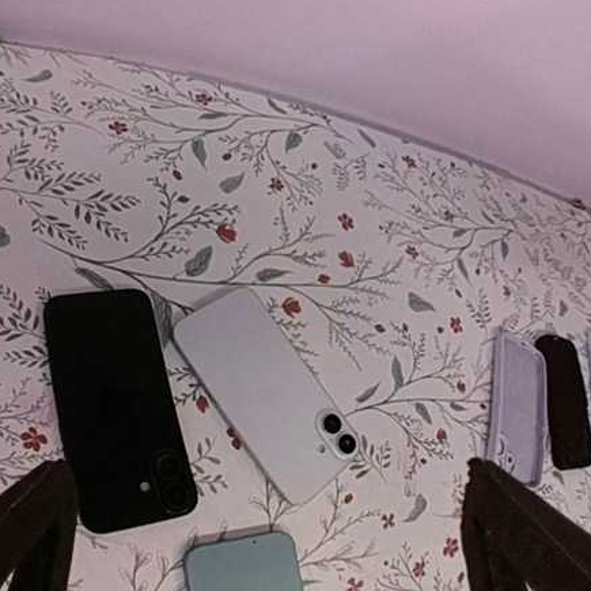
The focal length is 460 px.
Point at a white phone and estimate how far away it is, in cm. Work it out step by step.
Location: (268, 394)
Edge pixels: (203, 306), (329, 480)
Size in the image = sqrt((329 - 203)**2 + (480 - 306)**2) = 215 px
Actual size ~ 14.5 cm
Depth = focal length * actual size / size in the image = 460 * 14.5 / 215 = 31.0 cm
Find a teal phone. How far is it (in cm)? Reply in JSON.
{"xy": [245, 565], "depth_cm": 24.0}
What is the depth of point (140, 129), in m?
0.367
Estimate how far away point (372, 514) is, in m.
0.288
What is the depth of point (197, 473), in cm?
26.0
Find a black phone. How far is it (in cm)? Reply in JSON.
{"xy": [114, 402], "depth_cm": 25.4}
